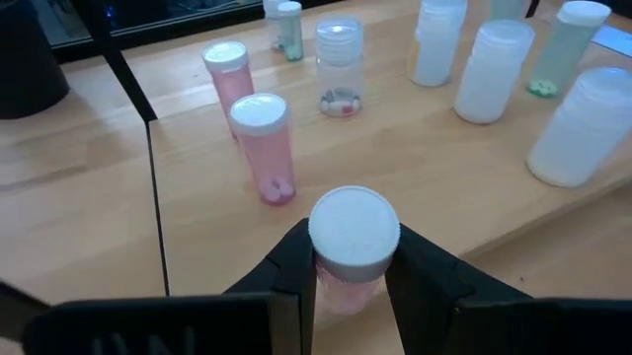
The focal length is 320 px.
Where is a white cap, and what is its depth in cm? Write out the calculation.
Location: (354, 222)
Opposite edges: (334, 189), (378, 277)
Span in the image = sqrt((378 - 334)**2 + (277 - 189)**2) = 98 px
Real span ~ 2.9 cm
Depth = focal length * real span / span in the image = 320 * 2.9 / 98 = 9.5 cm
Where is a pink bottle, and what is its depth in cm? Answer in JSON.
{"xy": [260, 111], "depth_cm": 14.8}
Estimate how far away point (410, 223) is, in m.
0.177
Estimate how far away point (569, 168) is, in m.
0.181
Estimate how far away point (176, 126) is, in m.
0.246
